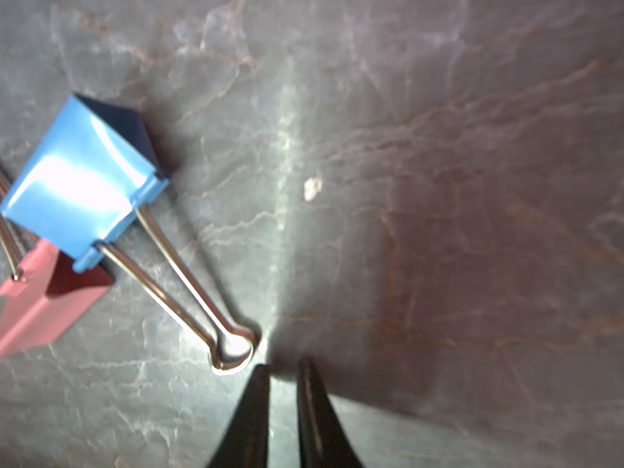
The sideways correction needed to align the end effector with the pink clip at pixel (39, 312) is 9.0 centimeters to the left.
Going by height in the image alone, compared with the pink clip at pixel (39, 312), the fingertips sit lower.
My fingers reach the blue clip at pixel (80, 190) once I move 6.7 centimeters to the left, 6.0 centimeters up and 2.1 centimeters forward.
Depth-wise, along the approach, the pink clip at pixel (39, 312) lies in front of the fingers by 1.1 centimeters.
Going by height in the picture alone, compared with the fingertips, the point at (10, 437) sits lower.
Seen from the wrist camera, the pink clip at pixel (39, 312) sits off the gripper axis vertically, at 1.9 centimeters up.
